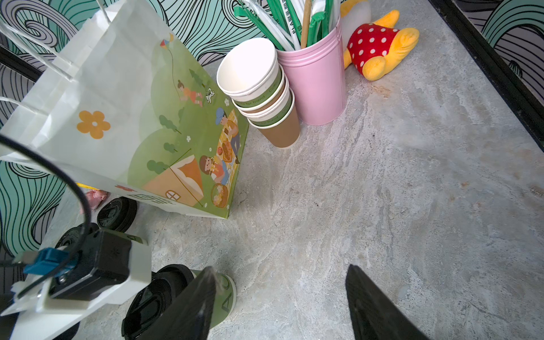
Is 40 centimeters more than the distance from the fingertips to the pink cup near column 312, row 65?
Yes.
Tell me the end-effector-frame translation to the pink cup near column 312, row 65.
5.0 centimeters to the right, 8.6 centimeters up and 23.9 centimeters forward.
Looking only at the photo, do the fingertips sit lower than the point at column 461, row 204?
Yes.
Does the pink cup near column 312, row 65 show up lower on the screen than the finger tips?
No.
